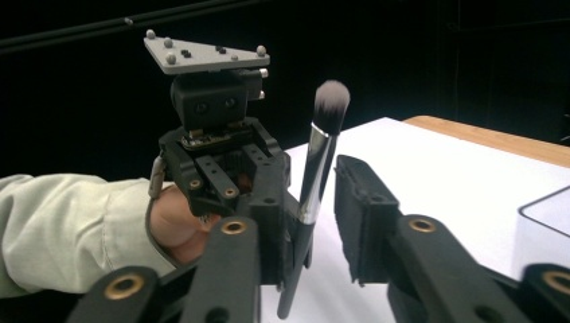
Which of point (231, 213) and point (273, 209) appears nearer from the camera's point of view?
point (273, 209)

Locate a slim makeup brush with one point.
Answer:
(313,167)

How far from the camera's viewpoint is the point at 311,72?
1026mm

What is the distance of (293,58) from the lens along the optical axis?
98.2cm

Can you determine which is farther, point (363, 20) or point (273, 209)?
point (363, 20)

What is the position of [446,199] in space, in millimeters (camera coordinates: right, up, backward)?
(197, -47, -352)

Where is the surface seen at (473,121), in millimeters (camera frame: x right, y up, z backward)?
(927, 193, -1422)

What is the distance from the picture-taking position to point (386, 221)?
0.076 m

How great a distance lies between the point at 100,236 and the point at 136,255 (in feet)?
0.140

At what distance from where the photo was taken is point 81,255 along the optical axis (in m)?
0.259

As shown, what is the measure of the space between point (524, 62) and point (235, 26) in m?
1.227

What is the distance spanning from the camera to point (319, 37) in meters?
1.003

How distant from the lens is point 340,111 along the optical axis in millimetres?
81

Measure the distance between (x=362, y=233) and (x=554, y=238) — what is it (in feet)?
0.454

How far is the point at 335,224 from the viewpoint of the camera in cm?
35.1

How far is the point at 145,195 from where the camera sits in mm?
247

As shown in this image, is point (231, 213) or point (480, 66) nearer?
point (231, 213)

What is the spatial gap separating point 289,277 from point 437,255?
8.8 cm
